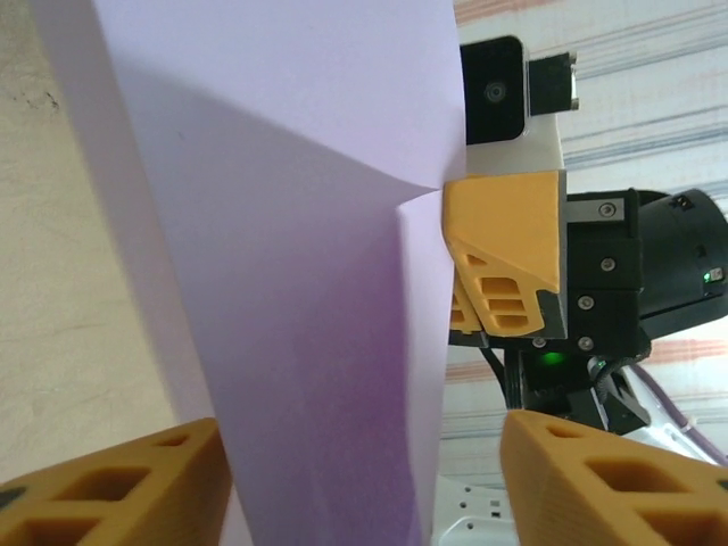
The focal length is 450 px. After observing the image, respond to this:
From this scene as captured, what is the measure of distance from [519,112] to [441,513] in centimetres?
37.4

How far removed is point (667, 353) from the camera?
653 millimetres

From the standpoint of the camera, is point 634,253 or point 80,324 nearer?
point 634,253

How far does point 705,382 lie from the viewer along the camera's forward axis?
651 mm

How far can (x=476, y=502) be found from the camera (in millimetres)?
423

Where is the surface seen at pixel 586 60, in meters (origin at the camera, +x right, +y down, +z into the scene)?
(0.296, -0.273, 0.573)

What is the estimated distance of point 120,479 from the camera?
0.072m

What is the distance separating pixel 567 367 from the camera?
0.817 feet

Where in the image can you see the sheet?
[307,284]

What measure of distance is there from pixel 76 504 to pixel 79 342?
0.798 ft

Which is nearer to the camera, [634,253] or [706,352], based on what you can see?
[634,253]

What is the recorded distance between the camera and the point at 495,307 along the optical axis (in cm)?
13.6

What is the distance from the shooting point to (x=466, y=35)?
0.598m

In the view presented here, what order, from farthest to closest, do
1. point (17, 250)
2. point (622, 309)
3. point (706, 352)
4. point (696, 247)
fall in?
point (706, 352) > point (17, 250) > point (696, 247) > point (622, 309)

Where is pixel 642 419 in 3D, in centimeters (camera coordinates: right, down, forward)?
(17.8, 9.4, 27.6)

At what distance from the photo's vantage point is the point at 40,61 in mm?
267

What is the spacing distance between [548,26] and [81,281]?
61.2 centimetres

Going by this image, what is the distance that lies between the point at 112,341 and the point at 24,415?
0.223 ft
